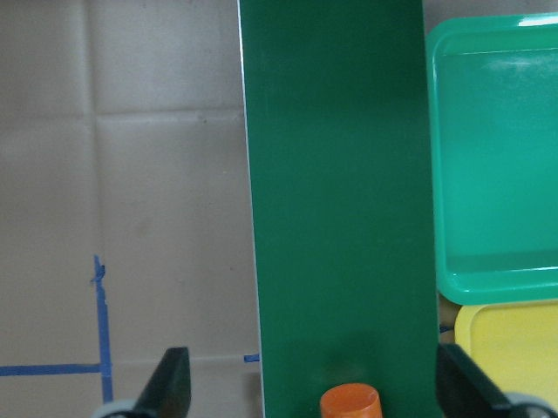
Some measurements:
Is the gripper currently to the right of the green tray near (493, 65), so that it must move left?
Answer: No.
Determine the vertical component, in the gripper camera image, of the green tray near (493, 65)'s offset from the gripper's pointing line.
Answer: Up 17.7 cm.
